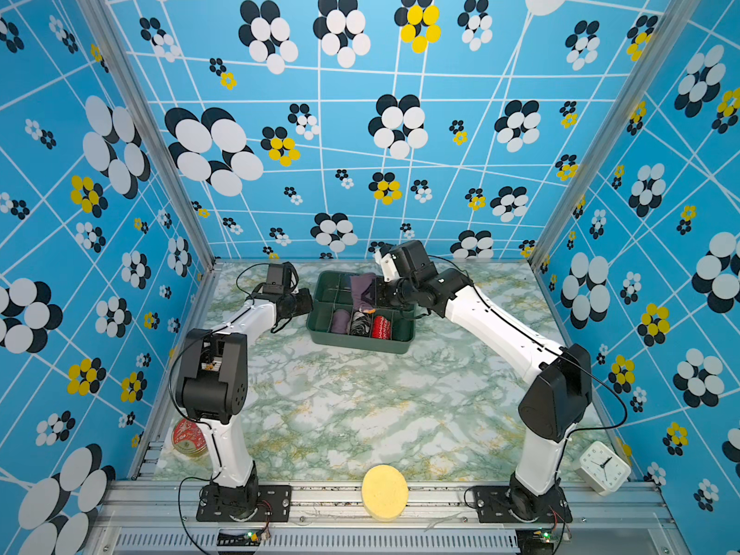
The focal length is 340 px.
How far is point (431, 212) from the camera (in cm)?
111.2
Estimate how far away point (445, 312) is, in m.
0.604
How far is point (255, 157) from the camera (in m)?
0.964
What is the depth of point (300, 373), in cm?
95.9
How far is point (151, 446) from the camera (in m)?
0.857
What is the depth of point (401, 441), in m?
0.840
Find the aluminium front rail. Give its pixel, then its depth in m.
(150, 517), 0.733 m
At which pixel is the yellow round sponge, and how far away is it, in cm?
(385, 491), 73.9 cm
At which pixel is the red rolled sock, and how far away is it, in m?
(381, 327), 0.981 m
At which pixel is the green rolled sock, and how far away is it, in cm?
(403, 329), 97.9 cm
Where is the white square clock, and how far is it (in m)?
(600, 468), 0.772 m
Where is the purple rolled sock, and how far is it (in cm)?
(341, 318), 99.6 cm
